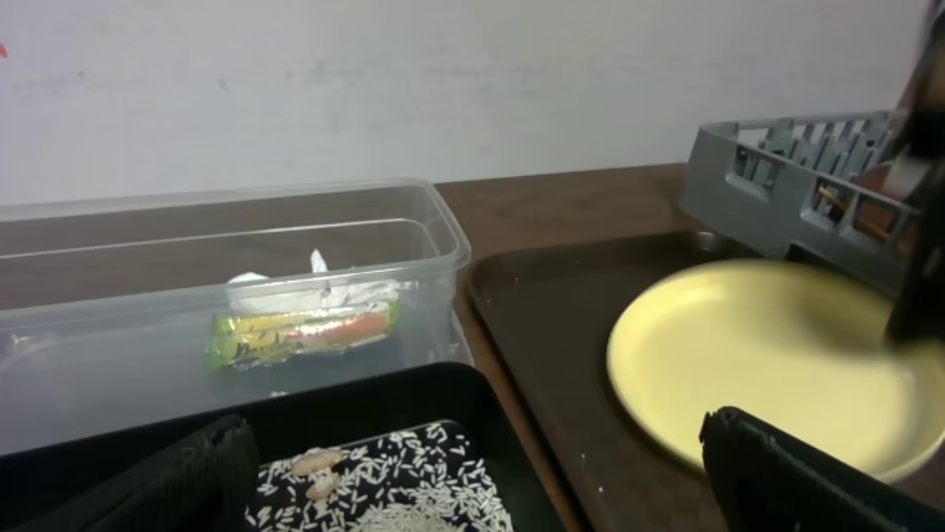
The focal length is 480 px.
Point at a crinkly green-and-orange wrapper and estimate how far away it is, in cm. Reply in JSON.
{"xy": [260, 339], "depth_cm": 25.9}
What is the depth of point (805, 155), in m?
0.601
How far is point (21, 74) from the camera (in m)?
0.436
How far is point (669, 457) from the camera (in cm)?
28.3
